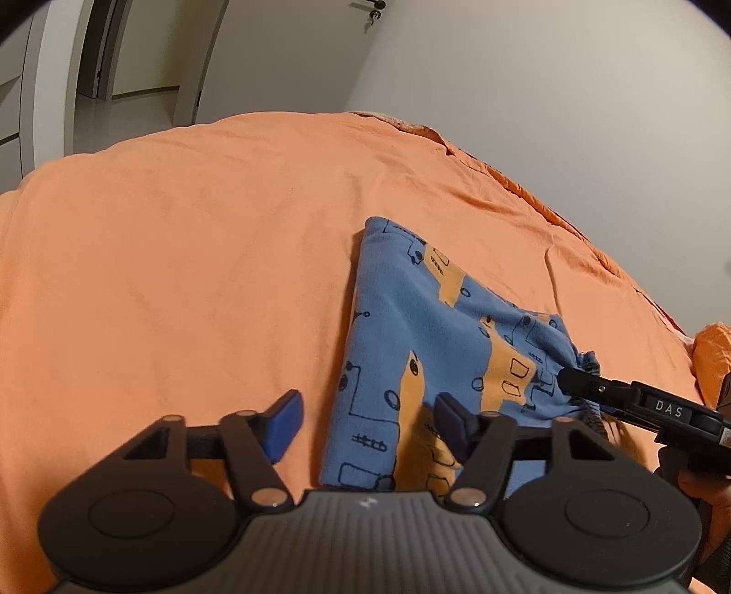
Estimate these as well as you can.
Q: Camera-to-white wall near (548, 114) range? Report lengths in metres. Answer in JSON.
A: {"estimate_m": 1.30}
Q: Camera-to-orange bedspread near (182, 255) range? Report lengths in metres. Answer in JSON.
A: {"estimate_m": 0.19}
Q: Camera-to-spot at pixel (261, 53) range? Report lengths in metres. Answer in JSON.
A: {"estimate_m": 1.30}
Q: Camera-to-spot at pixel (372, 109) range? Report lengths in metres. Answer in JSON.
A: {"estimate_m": 1.57}
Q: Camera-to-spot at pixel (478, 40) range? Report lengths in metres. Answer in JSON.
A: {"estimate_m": 1.20}
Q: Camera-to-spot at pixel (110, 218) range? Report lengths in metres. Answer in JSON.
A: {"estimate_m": 0.18}
